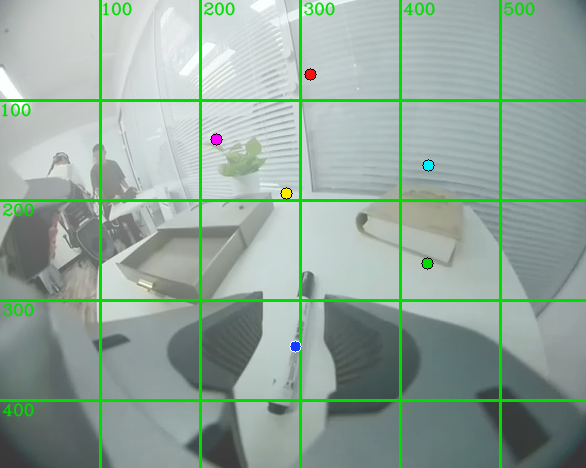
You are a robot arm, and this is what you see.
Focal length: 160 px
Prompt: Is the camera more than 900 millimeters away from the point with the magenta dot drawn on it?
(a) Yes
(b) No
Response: b

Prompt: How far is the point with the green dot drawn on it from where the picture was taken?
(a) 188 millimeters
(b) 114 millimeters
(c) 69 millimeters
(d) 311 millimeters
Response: a

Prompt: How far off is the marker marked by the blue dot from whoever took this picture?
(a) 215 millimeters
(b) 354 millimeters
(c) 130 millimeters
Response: c

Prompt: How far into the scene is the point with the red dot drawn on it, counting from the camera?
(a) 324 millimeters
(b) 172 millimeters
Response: a

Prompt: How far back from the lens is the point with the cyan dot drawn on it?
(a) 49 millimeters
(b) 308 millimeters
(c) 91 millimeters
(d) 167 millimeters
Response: b

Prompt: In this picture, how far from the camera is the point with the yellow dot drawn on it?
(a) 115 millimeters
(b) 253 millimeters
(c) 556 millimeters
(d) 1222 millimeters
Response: c

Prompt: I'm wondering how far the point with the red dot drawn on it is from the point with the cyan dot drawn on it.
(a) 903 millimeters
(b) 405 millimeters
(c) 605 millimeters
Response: b

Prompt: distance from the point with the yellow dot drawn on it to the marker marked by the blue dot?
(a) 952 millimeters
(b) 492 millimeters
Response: b

